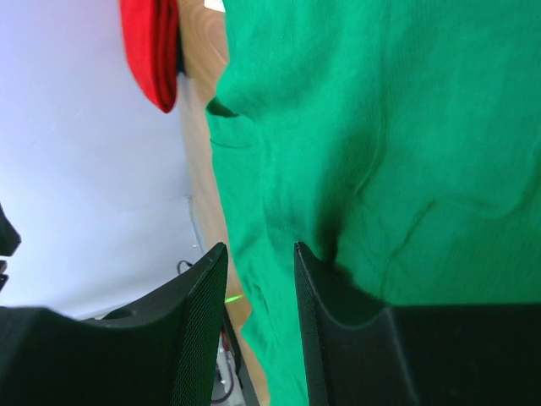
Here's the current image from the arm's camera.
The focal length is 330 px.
Prompt: Is the surface at 13,133 or is the surface at 506,222 the farther one from the camera?
Response: surface at 13,133

Prompt: Work out how far the surface at 6,81 is from the camera's viewpoint. Give it in centimetres. Just the number.
Response: 52

Prompt: How far back from the lens is the surface at 390,76? Give it in centimetres. Just the number.
Response: 8

Prompt: How far apart are the surface at 55,324 and the surface at 341,216 in real space, point to point? Give it in centimetres. Just the number.
Response: 9

